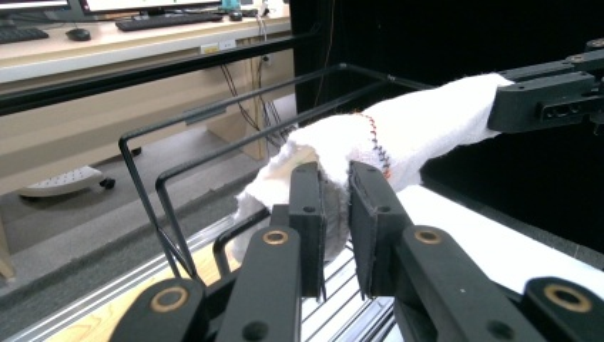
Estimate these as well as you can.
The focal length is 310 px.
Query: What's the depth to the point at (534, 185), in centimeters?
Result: Roughly 100.0 cm from the viewpoint.
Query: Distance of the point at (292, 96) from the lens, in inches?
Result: Looks like 73.1 in.
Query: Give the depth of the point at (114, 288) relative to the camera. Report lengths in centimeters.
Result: Somewhere near 110.8 cm.
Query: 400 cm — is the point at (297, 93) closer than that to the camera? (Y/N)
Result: Y
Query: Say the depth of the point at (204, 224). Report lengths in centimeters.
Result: That's 136.5 cm.
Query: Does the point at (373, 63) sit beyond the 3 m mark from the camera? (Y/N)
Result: N
